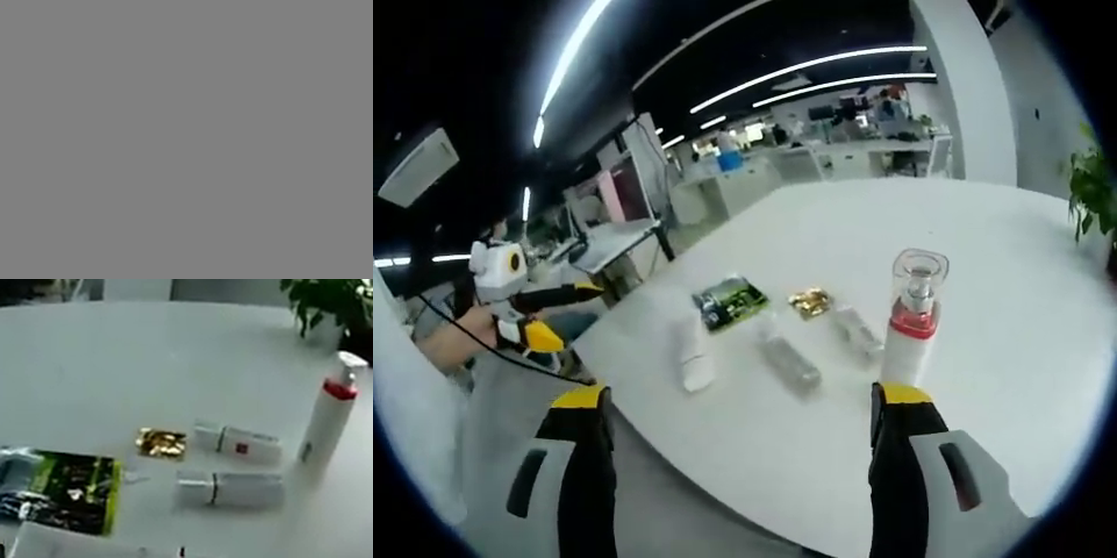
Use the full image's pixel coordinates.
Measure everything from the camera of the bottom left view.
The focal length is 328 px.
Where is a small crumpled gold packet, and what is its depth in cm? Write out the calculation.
Position in the image: (160, 443)
Endpoints: (136, 441), (184, 445)
Size in pixels = √((184 − 136)² + (445 − 441)²) = 48 px
Real size ≈ 6.5 cm
Depth = focal length × real size / size in pixels = 328 × 6.5 / 48 = 44.4 cm
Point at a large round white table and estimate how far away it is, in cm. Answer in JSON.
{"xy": [81, 365], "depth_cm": 62.8}
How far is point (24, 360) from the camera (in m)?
0.605
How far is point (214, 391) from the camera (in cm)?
61.0
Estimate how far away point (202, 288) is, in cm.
368.6
